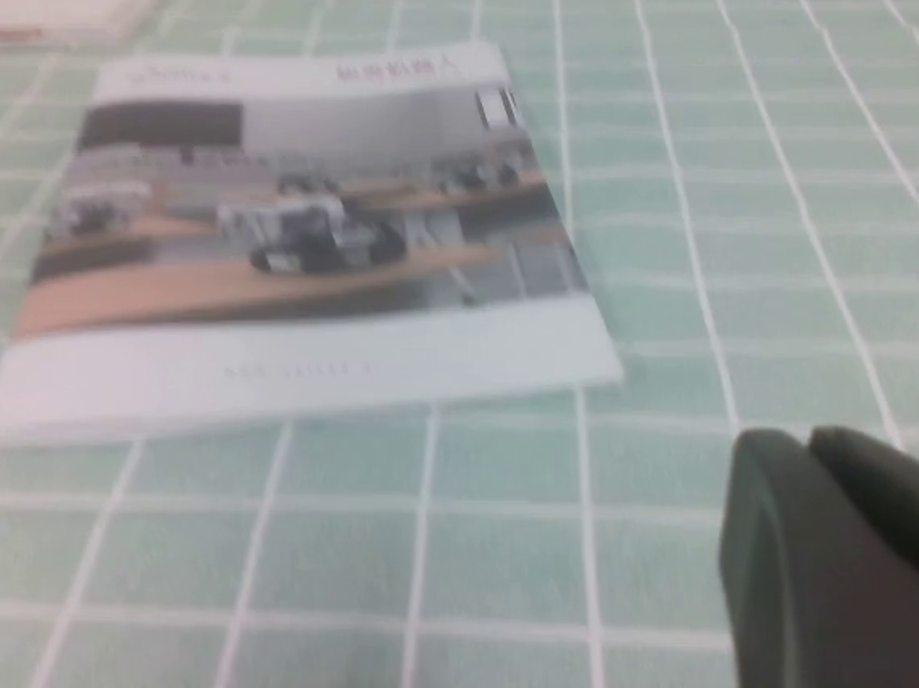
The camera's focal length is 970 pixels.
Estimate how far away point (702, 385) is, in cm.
32.1
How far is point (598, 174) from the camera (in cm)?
42.7
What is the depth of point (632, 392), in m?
0.320
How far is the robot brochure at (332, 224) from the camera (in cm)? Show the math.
Physical span: about 20.8 cm
Edge pixels: (35, 259), (554, 198)
Apparent span = sqrt((554 - 35)^2 + (259 - 198)^2) = 523 px
Distance from the camera = focal length * physical span / apparent span = 970 * 20.8 / 523 = 38.6 cm
